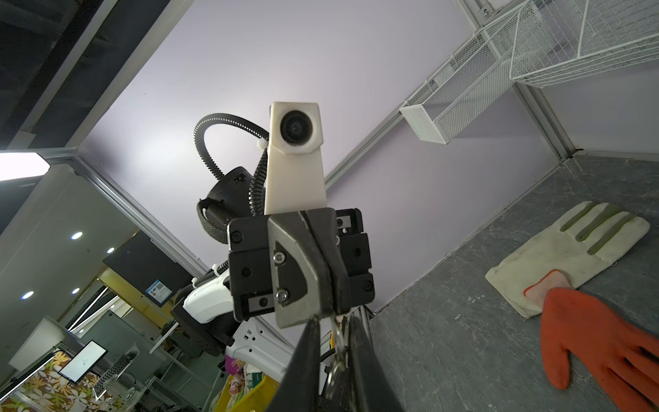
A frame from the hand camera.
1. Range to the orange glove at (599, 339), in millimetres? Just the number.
317
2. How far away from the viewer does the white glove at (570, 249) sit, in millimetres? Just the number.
435
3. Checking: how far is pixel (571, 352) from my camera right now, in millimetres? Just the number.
344
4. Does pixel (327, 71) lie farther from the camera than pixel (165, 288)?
no
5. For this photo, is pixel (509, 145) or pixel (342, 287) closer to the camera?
pixel (342, 287)
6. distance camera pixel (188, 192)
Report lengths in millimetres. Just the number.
680
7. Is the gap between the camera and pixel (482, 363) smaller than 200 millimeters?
no
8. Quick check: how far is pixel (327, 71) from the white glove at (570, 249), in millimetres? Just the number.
637
